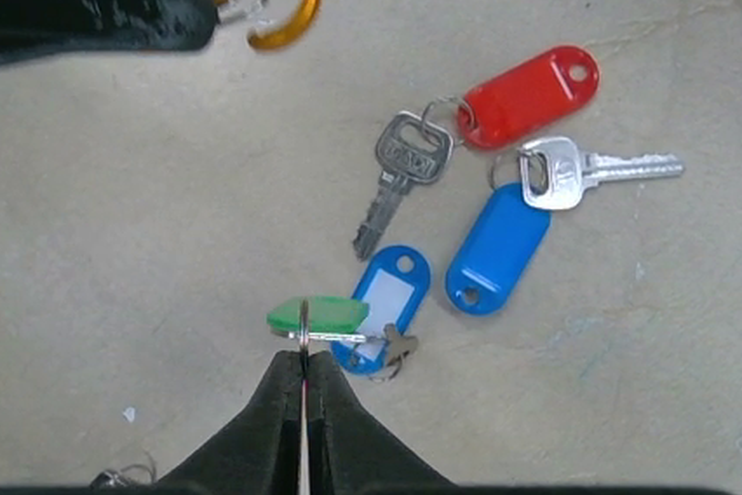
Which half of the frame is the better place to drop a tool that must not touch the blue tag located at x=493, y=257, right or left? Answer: left
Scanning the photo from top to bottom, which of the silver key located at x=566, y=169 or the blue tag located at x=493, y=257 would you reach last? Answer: the blue tag
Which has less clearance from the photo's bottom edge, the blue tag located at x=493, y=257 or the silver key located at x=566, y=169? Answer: the blue tag
